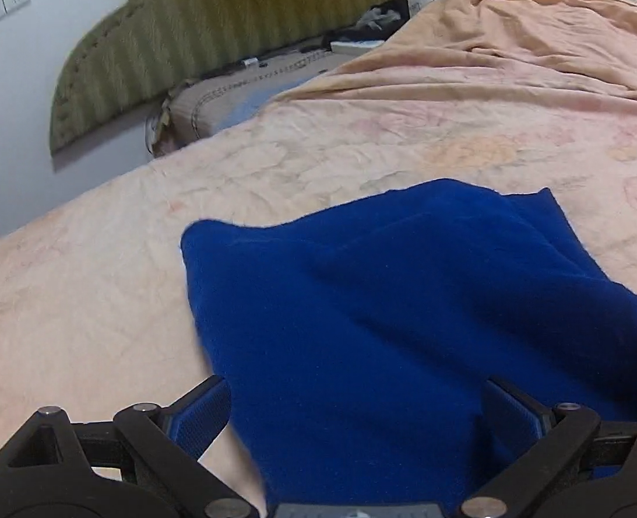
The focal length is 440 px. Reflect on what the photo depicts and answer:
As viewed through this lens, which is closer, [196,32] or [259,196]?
[259,196]

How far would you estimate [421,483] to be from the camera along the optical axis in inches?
5.75

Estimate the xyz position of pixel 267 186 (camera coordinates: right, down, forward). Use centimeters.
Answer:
(-5.1, -7.1, 42.8)

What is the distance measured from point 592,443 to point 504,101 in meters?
0.464

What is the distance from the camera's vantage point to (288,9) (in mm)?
1321

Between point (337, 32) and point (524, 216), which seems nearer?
point (524, 216)

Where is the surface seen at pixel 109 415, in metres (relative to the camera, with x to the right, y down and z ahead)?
(-0.134, 0.097, 0.241)

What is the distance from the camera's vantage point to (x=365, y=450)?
161 millimetres

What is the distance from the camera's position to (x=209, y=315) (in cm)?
23.1

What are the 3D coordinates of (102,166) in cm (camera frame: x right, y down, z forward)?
(-69.3, -29.7, 125.5)

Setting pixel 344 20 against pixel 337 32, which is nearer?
pixel 337 32

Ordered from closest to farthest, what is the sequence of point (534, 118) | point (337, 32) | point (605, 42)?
point (534, 118)
point (605, 42)
point (337, 32)

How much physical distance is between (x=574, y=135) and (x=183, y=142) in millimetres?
1023

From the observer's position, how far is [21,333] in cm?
34.1

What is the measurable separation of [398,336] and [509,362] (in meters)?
0.053

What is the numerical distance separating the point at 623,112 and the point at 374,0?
1382mm

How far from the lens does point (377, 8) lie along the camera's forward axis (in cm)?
107.2

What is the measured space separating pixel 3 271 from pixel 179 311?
361 millimetres

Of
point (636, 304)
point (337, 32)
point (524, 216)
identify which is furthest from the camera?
point (337, 32)

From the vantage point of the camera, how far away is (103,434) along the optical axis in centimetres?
8.5

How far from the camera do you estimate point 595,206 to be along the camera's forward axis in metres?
0.277

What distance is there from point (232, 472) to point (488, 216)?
7.68 inches

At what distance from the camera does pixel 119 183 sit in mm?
584
